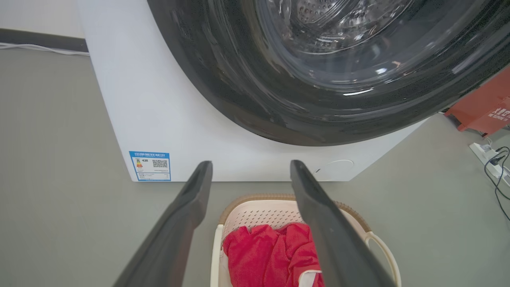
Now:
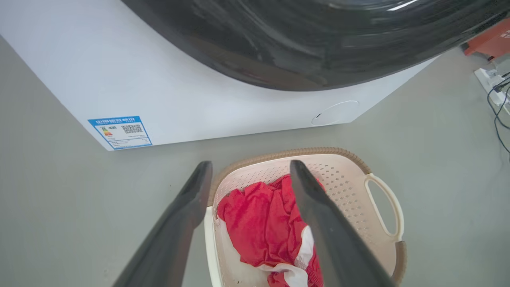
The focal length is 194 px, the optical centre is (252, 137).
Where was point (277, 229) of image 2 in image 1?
[276, 273]
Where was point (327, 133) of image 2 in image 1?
[328, 188]
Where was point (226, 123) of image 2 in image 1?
[237, 168]
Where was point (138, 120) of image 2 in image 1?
[167, 157]
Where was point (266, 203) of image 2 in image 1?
[270, 246]
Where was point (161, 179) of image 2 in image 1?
hidden
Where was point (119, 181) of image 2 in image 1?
[135, 211]
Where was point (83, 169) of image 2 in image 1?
[106, 196]
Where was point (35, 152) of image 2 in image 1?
[69, 176]
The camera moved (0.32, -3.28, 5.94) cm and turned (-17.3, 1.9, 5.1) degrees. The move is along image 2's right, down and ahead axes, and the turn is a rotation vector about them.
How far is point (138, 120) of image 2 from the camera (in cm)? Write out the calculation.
In image 1: (167, 157)
Lens distortion: small
With the camera's turn undone = (167, 157) rotated by (17.3, -1.9, -5.1) degrees = (158, 106)
Disparity in x = 158 - 138 = 20 px
Pixels from centre = 158 - 252 = -94 px
Depth = (focal length × move right - pixels from centre × move ahead) / disparity = (194 × 0.32 - (-94) × 5.94) / 20 = (62.08 - (-558.36)) / 20 = 620.44 / 20 = 31.0 cm
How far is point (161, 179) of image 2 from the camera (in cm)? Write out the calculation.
In image 1: hidden, so can't triangulate
Depth ≈ 38.7 cm
